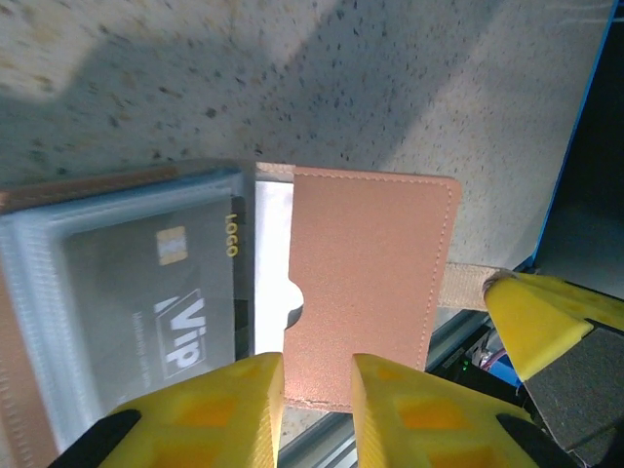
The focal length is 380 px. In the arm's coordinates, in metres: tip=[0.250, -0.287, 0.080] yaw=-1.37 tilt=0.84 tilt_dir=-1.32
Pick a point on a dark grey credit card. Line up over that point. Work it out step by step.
Dark grey credit card: at (146, 292)
Going straight down, the gripper lands at: (201, 292)
Error right in the picture ≈ -0.017 m
Error up in the picture ≈ 0.008 m
Picture right, in the arm's axes = (cos(yaw), sin(yaw)) = (cos(-1.37), sin(-1.37)) = (0.199, -0.980)
Picture up, in the arm's axes = (-sin(yaw), cos(yaw)) = (0.980, 0.199)
Move = error right · picture right + error up · picture up = -0.017 · (0.199, -0.980) + 0.008 · (0.980, 0.199) = (0.004, 0.018) m
New position = tip + move = (0.250, -0.287) + (0.004, 0.018) = (0.254, -0.269) m
Distance to move = √(0.004² + 0.018²) = 0.018 m
Already lined up (within 0.02 m)? 0.018 < 0.02, so yes
